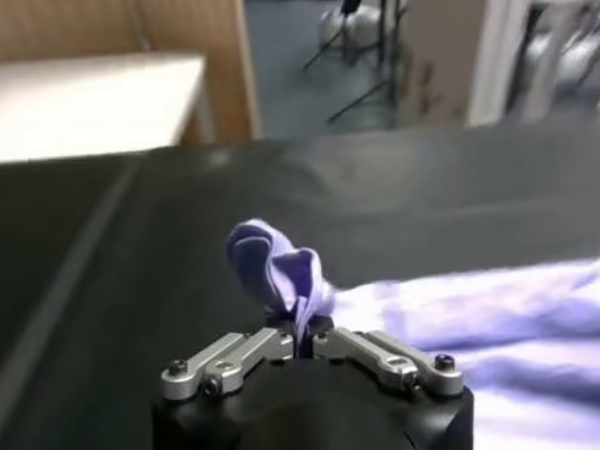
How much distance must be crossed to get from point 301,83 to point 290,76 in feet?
0.703

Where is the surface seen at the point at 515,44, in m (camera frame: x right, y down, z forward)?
(0.622, -0.522, 1.182)

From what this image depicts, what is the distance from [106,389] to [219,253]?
0.521ft

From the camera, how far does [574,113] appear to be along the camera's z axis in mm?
2328

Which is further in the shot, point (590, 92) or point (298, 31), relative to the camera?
point (298, 31)

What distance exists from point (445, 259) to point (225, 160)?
1.037 feet

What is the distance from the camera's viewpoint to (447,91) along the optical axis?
1.446 metres

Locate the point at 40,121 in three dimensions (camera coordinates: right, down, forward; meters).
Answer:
(-0.489, -0.195, 0.730)

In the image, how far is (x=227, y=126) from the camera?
1.142 m

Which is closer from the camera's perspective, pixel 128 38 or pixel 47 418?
pixel 47 418

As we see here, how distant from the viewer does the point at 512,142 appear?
0.541 m

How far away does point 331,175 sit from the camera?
50.4cm

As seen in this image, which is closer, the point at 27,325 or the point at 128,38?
the point at 27,325

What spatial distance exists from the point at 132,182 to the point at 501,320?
0.448 meters

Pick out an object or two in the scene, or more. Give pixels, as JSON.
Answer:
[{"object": "shirt", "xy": [479, 330]}]

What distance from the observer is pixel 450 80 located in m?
1.410

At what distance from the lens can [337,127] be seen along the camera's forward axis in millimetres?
2405

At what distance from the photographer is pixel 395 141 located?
1.847 feet
